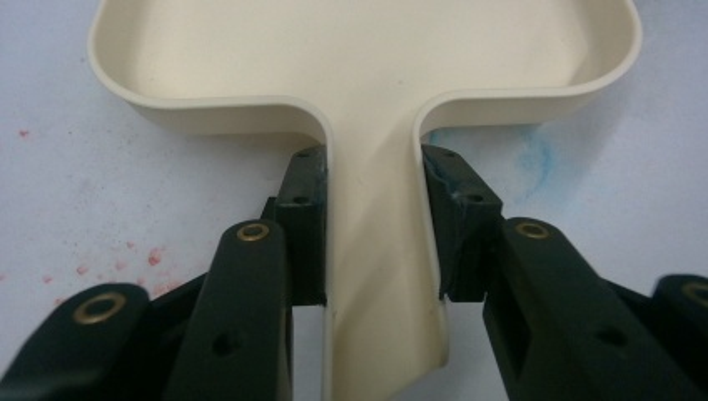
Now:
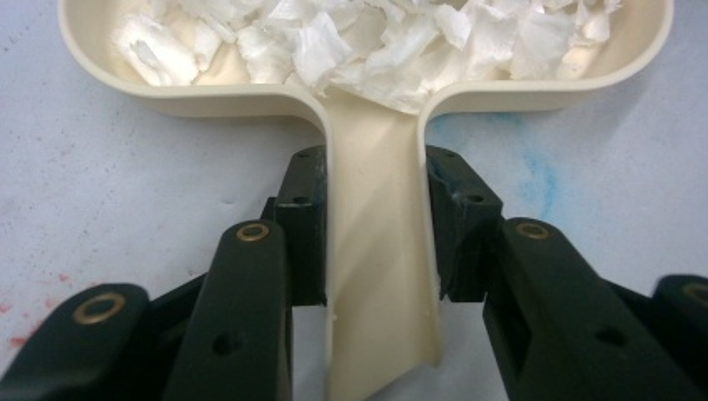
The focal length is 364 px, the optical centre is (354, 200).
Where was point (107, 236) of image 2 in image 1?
[164, 211]
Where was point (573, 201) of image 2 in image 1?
[567, 170]
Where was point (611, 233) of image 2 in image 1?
[602, 196]
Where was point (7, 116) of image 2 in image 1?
[81, 114]
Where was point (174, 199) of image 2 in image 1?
[221, 178]
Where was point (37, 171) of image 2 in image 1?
[105, 159]
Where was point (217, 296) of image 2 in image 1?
on the gripper
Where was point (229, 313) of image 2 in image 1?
on the gripper
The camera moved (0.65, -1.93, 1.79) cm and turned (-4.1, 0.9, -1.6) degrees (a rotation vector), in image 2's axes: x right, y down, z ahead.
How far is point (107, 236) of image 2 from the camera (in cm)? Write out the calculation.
Same point in image 1: (164, 211)
Lens distortion: small
Corrected for the turn = (164, 211) rotated by (4.1, -0.9, 1.6) degrees = (157, 179)
Disparity in y = 179 − 236 = -57 px
Pixels from centre = 179 − 200 = -21 px
Depth = (focal length × move down − pixels from centre × move ahead) / disparity = (364 × (-1.93) − (-21) × 1.79) / (-57) = (-702.52 − (-37.59)) / (-57) = -664.93 / (-57) = 11.7 cm
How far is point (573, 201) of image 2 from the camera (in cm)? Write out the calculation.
Same point in image 1: (567, 170)
Lens distortion: small
Corrected for the turn = (567, 170) rotated by (4.1, -0.9, 1.6) degrees = (562, 150)
Disparity in y = 150 − 201 = -51 px
Pixels from centre = 150 − 200 = -50 px
Depth = (focal length × move down − pixels from centre × move ahead) / disparity = (364 × (-1.93) − (-50) × 1.79) / (-51) = (-702.52 − (-89.5)) / (-51) = -613.02 / (-51) = 12.0 cm
